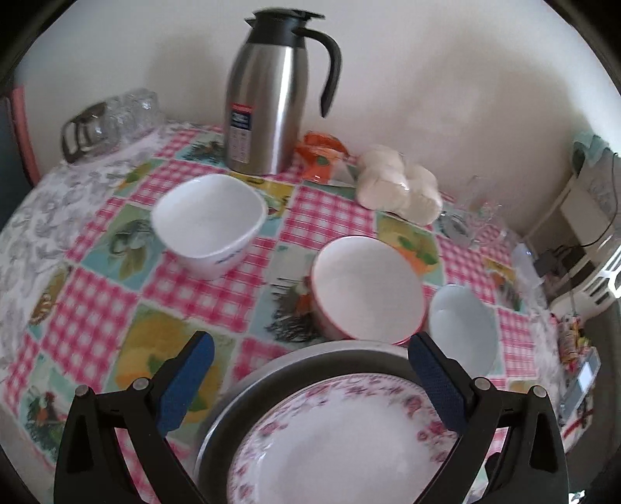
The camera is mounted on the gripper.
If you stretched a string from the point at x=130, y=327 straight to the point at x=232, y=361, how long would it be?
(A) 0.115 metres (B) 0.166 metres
A
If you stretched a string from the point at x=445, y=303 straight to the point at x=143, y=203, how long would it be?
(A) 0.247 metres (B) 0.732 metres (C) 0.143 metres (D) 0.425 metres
D
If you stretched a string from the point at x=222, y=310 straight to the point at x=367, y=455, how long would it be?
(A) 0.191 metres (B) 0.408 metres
A
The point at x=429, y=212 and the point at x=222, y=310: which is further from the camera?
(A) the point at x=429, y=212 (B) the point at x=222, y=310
A
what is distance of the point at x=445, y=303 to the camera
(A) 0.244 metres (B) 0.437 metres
A
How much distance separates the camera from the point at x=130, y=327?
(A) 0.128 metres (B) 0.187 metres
B
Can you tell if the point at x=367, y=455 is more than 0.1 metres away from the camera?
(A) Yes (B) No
A
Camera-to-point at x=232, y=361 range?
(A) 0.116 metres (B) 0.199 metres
B
